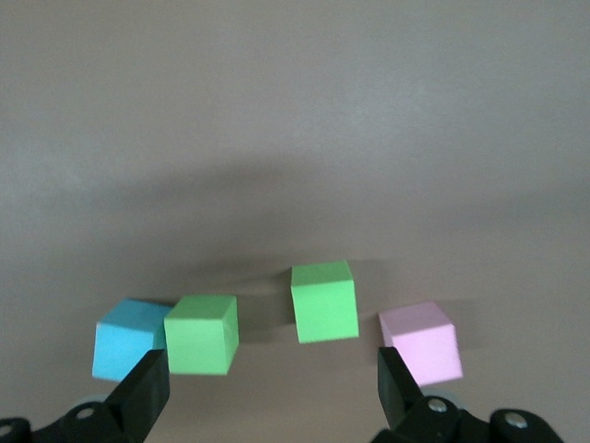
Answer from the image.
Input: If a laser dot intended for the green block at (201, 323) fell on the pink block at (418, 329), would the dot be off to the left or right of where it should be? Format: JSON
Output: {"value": "right"}
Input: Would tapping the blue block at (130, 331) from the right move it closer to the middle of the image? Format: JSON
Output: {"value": "no"}
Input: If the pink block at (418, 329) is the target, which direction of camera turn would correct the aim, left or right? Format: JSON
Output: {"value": "right"}
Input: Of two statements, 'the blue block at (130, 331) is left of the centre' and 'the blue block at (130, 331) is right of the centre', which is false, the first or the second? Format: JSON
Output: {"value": "the second"}
